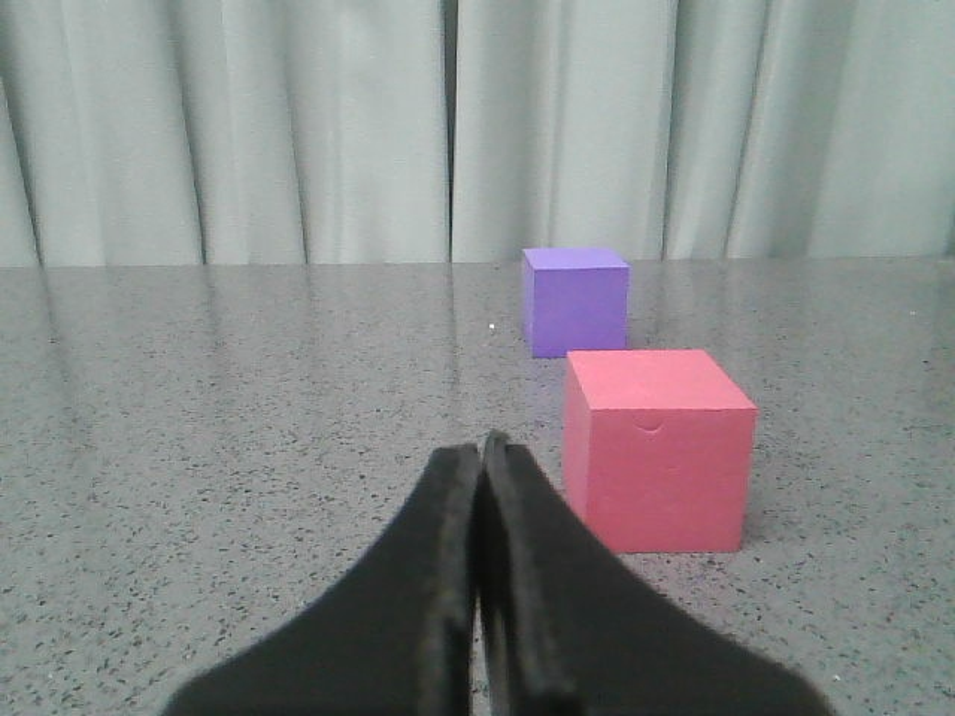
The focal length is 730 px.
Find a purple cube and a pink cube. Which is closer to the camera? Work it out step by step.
Purple cube: at (575, 287), depth ~ 45.8 cm
Pink cube: at (658, 424), depth ~ 26.1 cm
Compare the depths: 26.1 < 45.8
Closer: pink cube
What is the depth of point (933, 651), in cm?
23.0
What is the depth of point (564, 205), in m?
0.717
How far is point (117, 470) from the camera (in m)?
0.342
